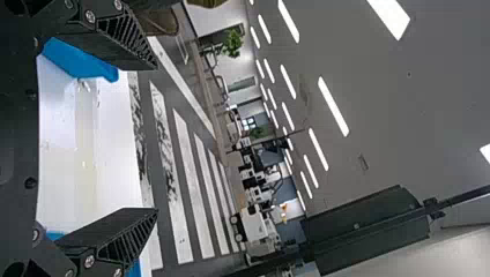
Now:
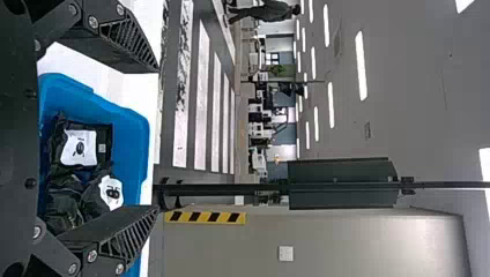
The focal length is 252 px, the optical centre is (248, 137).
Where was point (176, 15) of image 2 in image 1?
[149, 111]
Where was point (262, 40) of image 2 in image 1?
[235, 110]
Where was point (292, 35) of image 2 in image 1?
[260, 97]
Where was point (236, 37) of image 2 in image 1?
[210, 114]
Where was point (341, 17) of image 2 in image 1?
[298, 71]
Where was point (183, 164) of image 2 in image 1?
[189, 258]
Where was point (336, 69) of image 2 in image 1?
[311, 115]
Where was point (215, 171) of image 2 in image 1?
[226, 253]
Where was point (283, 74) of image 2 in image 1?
[264, 134]
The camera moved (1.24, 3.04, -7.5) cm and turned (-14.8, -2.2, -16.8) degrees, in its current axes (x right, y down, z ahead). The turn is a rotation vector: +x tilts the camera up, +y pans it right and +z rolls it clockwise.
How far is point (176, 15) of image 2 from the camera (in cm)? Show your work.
Same point in image 1: (149, 111)
Lens distortion: small
With the camera's turn undone = (149, 111) rotated by (14.8, 2.2, 16.8) degrees = (175, 15)
Shift in x = 175 - 176 = -1 px, too small to triangulate
Estimated depth: about 281.8 cm
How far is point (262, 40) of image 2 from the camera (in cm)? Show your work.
Same point in image 1: (235, 110)
Lens distortion: small
With the camera's turn undone = (235, 110) rotated by (14.8, 2.2, 16.8) degrees = (263, 40)
Shift in x = 263 - 262 = 1 px, too small to triangulate
Estimated depth: about 779.5 cm
